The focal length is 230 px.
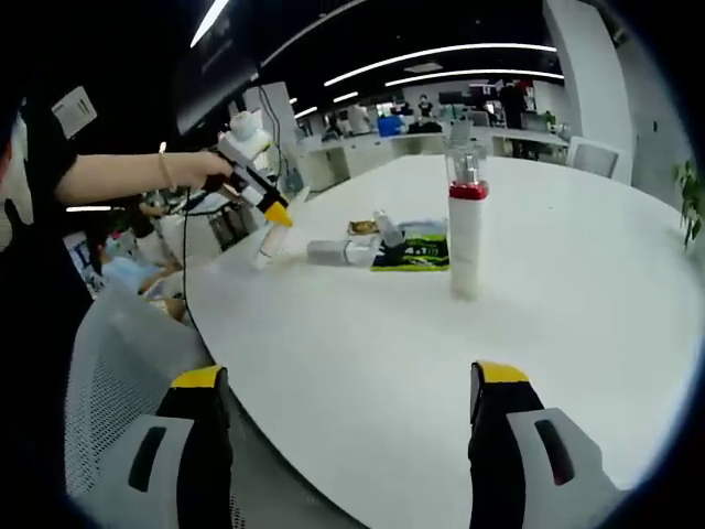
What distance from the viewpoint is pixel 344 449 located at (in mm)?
149

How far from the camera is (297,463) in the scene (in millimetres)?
142

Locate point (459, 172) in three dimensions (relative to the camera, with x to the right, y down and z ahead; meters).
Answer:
(0.107, -0.090, 0.193)

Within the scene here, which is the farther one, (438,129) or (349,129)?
(349,129)

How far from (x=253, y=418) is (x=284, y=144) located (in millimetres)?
4389

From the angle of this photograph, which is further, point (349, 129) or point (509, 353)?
point (349, 129)

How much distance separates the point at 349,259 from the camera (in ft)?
1.220

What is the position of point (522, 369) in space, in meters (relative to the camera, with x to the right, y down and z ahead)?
(0.162, 0.096, 0.156)

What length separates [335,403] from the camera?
0.621 feet

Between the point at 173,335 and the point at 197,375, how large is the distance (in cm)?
29.3

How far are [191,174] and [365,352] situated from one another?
1.195 feet

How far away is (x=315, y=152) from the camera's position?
354.8 cm

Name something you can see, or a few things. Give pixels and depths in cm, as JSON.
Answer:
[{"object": "upright bottle", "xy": [467, 226], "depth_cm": 20.9}]

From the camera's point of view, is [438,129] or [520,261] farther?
[438,129]

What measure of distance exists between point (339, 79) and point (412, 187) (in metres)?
5.697

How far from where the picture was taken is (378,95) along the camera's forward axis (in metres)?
4.607

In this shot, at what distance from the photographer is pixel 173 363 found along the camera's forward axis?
0.825ft

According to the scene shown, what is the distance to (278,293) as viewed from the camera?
363 millimetres
